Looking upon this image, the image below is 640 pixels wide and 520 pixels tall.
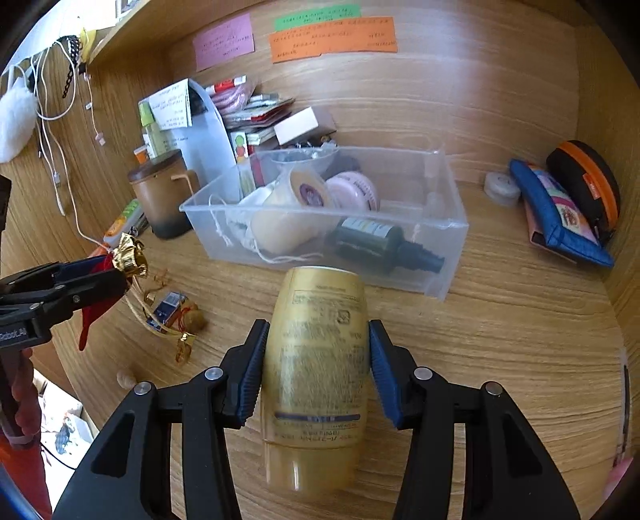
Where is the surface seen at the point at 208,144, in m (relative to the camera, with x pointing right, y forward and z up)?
(-0.171, 0.332, 0.192)

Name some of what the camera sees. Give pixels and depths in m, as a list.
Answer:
- brown bead [196, 320]: 0.190 m
- barcode card [168, 306]: 0.212 m
- gold lotion bottle [320, 360]: 0.089 m

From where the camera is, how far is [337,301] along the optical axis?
10.2 centimetres

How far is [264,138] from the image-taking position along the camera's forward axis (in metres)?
0.33

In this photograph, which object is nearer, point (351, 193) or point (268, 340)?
point (268, 340)

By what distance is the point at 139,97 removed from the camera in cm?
31.4

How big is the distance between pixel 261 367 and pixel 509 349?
181mm

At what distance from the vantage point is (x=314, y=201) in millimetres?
211

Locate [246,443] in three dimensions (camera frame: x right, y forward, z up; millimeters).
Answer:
(-45, 124, -114)

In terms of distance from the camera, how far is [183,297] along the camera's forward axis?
22.1cm

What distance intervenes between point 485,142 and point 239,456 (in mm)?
476

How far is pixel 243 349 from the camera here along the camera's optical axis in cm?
8.9

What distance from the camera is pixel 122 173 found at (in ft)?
1.13

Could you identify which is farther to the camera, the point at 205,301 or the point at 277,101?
the point at 277,101

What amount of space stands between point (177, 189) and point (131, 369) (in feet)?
0.77

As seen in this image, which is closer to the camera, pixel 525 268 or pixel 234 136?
pixel 525 268

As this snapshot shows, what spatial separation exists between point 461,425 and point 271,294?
7.40 inches

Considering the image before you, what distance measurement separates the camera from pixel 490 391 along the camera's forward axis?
5.9 centimetres
